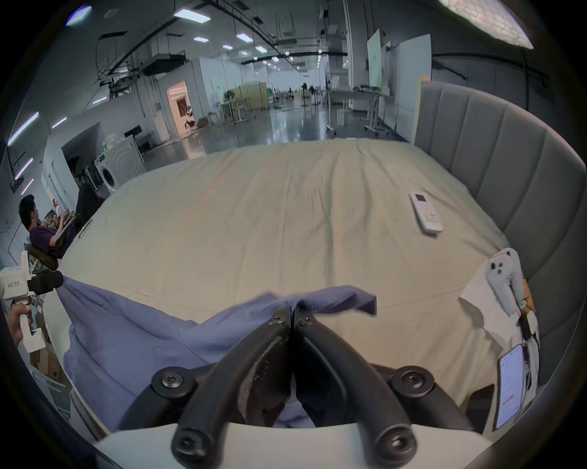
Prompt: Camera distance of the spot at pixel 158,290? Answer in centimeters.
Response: 26.2 centimeters.

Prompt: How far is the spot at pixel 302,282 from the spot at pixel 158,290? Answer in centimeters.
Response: 28.0 centimeters.

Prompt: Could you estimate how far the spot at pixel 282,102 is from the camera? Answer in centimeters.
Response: 507.9 centimeters.

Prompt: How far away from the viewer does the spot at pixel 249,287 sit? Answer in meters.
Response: 0.263 meters.

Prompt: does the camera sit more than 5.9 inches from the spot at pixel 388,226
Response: Yes.

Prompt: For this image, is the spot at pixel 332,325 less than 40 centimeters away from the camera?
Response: Yes.

